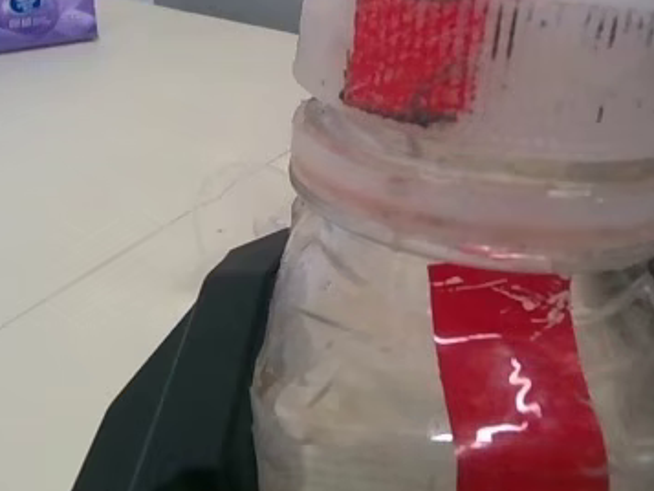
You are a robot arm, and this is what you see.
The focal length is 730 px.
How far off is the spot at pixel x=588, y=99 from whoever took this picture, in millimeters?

I'd say 57 mm.

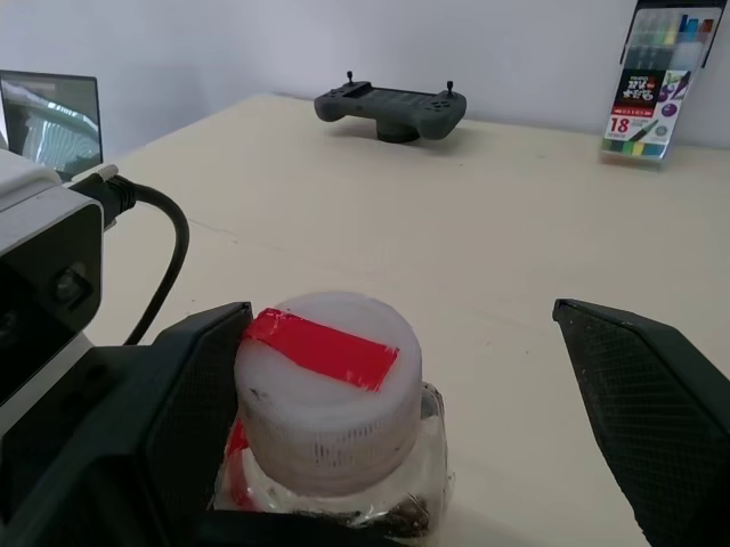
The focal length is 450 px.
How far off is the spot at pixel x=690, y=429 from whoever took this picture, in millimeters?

I'd say 62 mm.

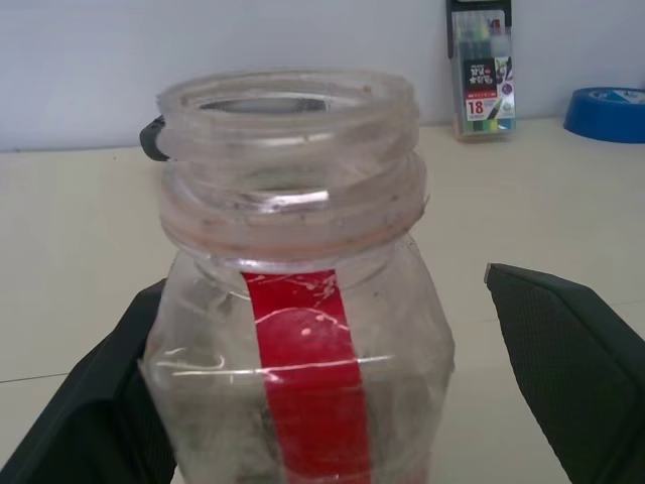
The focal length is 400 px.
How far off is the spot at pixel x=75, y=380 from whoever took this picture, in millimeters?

I'd say 62 mm.

